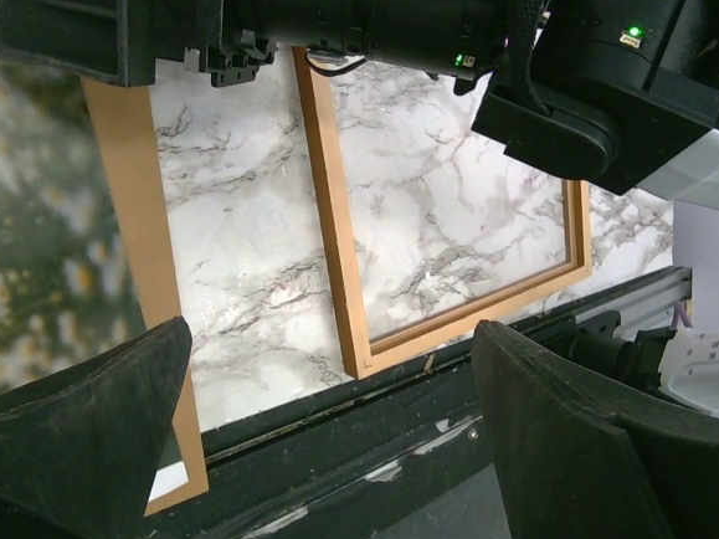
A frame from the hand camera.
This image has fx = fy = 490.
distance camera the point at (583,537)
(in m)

0.081 m

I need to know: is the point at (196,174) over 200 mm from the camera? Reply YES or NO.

YES

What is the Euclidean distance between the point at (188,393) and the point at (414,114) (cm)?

28.4 cm

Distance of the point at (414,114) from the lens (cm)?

41.5 cm

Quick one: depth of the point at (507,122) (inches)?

7.3 in

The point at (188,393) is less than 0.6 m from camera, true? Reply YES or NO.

YES

